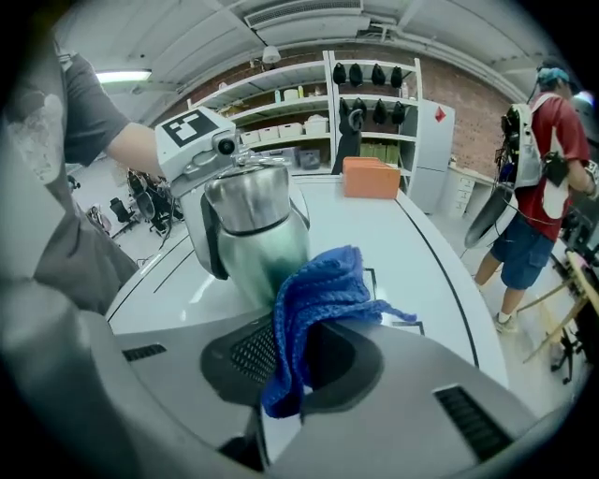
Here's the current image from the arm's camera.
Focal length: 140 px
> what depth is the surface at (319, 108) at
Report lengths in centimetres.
Roughly 154.3 centimetres from the viewpoint.
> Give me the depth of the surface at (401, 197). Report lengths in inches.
13.1 inches from the camera.
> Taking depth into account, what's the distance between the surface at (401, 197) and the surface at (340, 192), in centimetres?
I'd say 17.9 centimetres.
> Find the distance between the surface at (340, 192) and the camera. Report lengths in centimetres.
40.8 centimetres from the camera.
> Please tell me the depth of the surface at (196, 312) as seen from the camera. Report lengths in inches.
5.6 inches, roughly.
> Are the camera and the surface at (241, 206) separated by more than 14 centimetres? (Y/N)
N
